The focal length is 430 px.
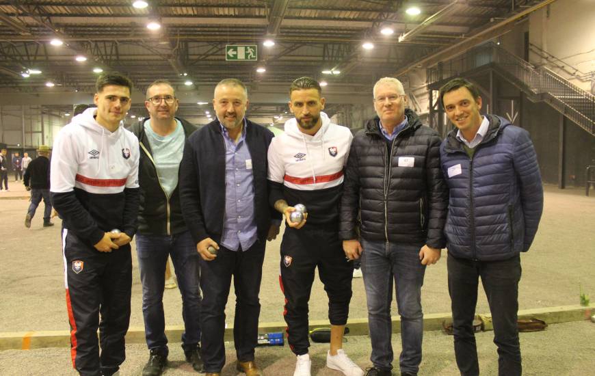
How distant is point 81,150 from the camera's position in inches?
112

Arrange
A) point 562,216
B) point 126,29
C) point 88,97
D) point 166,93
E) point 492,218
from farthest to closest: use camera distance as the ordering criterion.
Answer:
point 88,97
point 126,29
point 562,216
point 166,93
point 492,218

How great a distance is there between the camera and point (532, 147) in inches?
109

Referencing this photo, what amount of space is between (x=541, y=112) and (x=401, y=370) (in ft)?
67.2

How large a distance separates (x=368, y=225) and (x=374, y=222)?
0.05m

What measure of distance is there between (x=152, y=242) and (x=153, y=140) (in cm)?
82

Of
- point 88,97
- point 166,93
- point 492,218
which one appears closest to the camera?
point 492,218

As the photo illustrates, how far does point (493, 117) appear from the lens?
2.87 meters

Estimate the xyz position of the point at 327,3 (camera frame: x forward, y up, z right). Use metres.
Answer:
(14.75, 6.29, 1.04)

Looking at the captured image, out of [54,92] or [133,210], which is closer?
[133,210]

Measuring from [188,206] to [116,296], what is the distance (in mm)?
802

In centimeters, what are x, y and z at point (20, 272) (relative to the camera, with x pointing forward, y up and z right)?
(678, -133, -435)

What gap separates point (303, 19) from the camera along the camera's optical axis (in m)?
15.7

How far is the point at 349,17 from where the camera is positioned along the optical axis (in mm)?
15922

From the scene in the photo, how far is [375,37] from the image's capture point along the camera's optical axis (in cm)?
1675

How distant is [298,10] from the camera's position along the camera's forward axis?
15102mm

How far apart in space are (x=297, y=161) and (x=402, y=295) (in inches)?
49.7

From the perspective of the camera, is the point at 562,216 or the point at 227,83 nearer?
the point at 227,83

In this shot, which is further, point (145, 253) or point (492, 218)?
point (145, 253)

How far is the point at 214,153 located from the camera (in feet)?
10.6

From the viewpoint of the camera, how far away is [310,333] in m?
4.12

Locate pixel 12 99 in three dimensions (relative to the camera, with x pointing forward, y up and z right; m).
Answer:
(27.97, 5.73, -18.44)

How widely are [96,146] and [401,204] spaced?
84.2 inches
